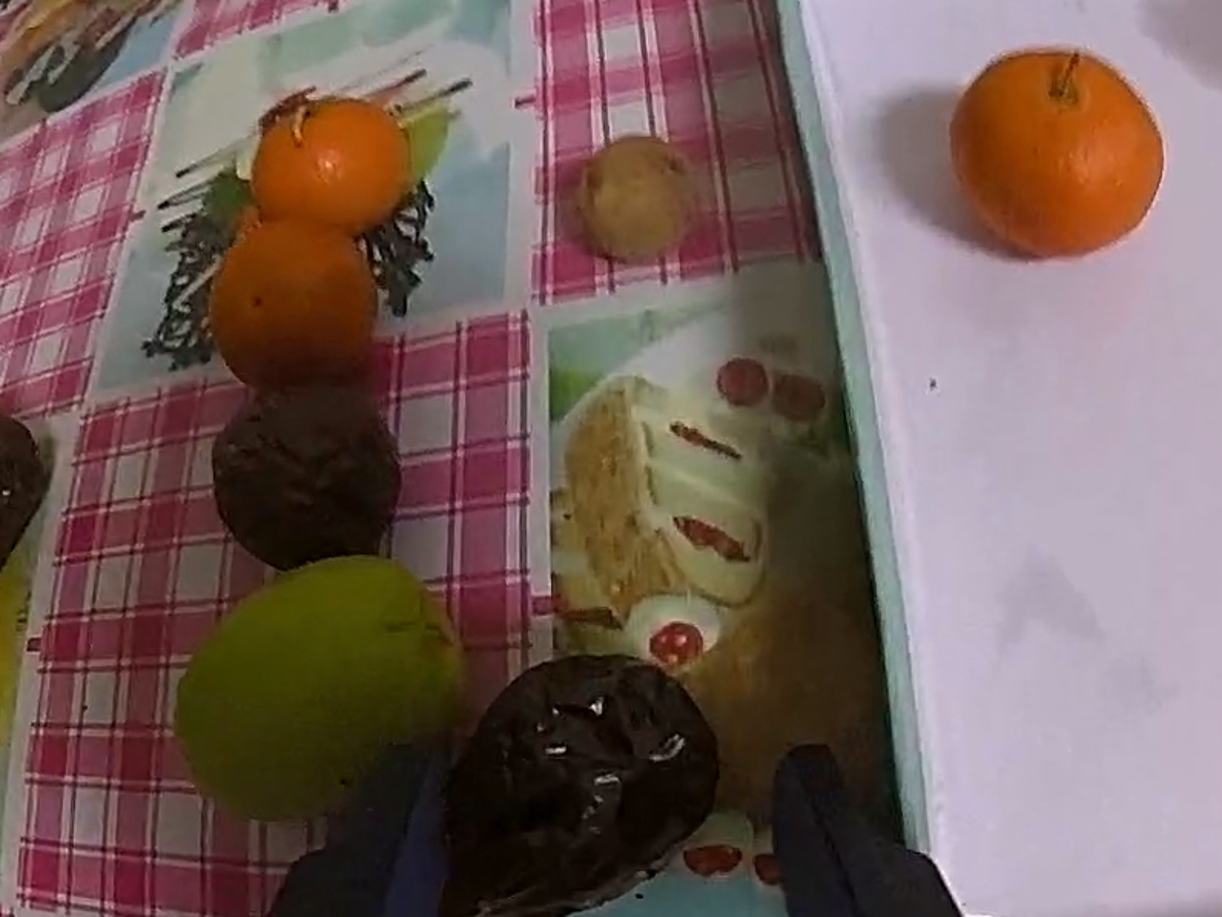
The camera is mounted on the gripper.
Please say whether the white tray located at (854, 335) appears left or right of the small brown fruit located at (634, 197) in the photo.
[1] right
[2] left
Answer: 1
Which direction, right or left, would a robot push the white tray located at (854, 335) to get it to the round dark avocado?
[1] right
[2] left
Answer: 2
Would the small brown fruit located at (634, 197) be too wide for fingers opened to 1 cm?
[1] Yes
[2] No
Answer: 1
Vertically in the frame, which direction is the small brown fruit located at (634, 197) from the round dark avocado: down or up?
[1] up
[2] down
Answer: 1
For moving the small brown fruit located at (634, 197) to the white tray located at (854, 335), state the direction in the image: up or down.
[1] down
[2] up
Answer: 1
